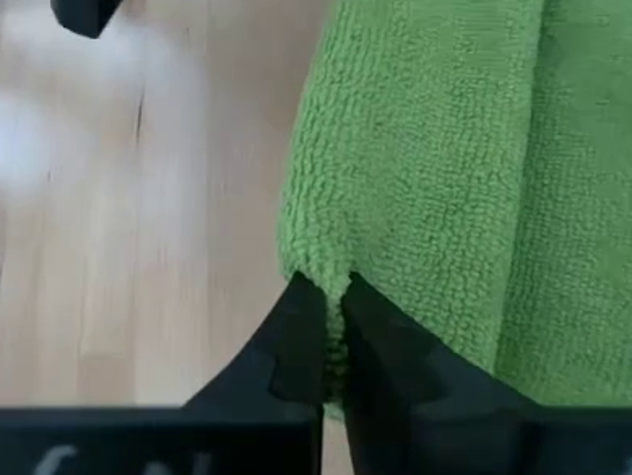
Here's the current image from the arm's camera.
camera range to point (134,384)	240 mm
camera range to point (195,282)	231 mm
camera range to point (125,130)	282 mm
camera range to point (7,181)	352 mm
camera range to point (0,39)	408 mm
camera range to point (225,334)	215 mm
